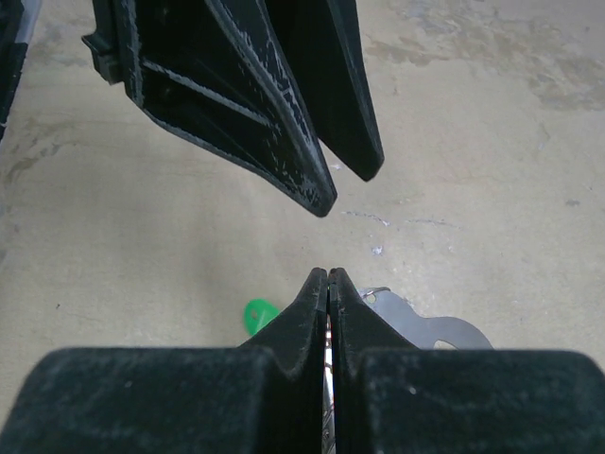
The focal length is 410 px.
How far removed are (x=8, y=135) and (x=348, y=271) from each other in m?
0.260

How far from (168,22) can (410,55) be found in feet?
0.894

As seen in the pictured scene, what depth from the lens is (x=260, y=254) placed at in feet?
0.785

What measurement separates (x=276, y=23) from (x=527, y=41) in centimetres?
32.1

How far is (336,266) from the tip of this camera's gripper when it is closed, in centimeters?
8.5

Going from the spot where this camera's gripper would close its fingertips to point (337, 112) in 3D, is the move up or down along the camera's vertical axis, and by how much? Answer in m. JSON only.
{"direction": "up", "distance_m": 0.061}

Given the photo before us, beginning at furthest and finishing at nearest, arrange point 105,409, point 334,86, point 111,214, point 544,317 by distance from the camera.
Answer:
1. point 111,214
2. point 544,317
3. point 334,86
4. point 105,409

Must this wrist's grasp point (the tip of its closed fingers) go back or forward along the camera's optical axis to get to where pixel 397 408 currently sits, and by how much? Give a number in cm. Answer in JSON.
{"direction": "back", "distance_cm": 11.9}

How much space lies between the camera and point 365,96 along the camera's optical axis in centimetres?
14.8

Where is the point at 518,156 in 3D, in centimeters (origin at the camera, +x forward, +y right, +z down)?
(28.1, 15.3, -5.0)

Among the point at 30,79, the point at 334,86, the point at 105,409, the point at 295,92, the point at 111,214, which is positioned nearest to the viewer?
the point at 105,409

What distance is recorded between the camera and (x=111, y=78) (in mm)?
151

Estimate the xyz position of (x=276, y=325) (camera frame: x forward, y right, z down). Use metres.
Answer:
(0.091, -0.006, 0.022)

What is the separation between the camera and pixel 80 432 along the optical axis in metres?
0.031

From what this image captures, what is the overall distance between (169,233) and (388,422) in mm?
237

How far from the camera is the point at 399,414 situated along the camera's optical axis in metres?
0.030

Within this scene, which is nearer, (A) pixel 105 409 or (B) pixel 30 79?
(A) pixel 105 409

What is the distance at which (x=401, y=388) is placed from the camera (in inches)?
1.23

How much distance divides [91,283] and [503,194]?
0.835 ft

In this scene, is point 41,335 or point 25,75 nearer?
point 41,335

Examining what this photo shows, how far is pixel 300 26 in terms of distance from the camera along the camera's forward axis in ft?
0.485

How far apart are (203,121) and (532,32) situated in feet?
1.205

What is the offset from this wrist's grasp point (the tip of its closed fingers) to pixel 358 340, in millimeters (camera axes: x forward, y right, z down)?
(-68, 2, 5)

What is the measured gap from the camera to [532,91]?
324 millimetres

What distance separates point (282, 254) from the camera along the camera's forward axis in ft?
0.784

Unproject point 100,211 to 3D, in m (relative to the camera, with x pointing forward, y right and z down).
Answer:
(0.262, -0.124, -0.010)

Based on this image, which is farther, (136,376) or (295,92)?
(295,92)
